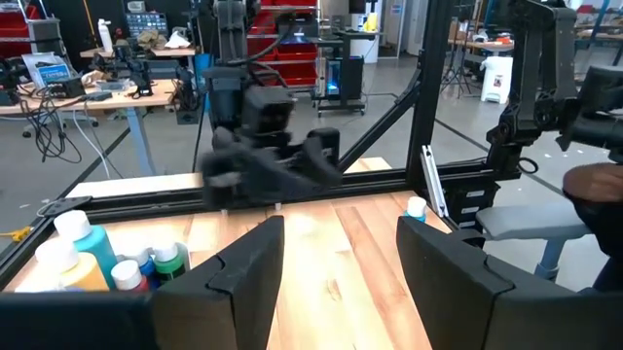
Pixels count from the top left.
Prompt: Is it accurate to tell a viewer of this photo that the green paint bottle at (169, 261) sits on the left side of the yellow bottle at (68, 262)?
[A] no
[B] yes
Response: A

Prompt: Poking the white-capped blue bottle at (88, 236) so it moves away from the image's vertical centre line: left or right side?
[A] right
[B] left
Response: A

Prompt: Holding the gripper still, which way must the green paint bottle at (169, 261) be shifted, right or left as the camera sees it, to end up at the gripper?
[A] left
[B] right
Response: B

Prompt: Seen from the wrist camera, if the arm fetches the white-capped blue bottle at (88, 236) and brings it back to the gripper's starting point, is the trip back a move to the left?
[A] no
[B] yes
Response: A

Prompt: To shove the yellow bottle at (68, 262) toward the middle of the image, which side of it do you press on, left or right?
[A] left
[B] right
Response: A

